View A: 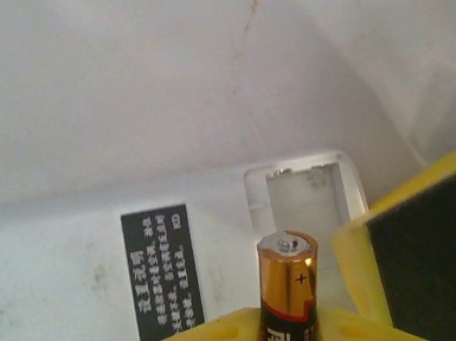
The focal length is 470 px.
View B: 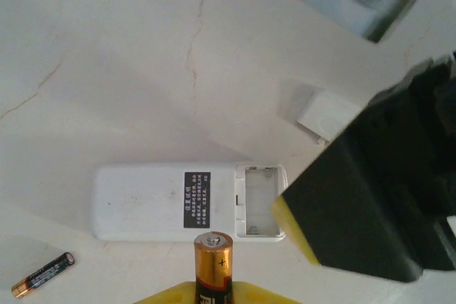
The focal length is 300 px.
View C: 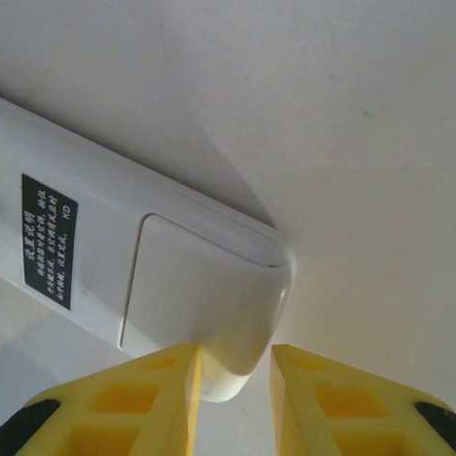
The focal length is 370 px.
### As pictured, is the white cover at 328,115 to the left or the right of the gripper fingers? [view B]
right

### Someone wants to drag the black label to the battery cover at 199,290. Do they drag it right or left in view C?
right

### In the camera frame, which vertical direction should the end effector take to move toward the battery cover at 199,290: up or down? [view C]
up

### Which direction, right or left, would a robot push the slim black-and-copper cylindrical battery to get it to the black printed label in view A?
left

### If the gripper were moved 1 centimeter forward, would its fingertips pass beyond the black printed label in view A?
no

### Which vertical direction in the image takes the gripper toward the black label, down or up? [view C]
up

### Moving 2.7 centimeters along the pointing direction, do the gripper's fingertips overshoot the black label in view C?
yes

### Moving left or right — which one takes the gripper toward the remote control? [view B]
left

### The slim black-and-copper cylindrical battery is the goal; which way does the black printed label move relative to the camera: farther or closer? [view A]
closer

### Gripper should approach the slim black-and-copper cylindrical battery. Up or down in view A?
up

